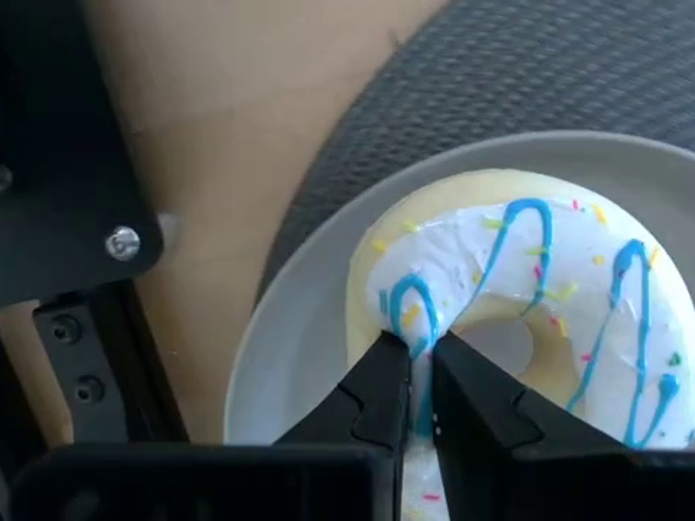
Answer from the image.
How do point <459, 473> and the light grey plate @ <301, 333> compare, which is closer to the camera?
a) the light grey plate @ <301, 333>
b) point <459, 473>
b
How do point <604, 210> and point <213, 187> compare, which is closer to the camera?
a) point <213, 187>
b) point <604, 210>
b
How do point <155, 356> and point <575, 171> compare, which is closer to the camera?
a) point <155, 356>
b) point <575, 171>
b
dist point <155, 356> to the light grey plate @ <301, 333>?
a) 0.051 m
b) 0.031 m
a
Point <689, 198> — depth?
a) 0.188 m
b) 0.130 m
b
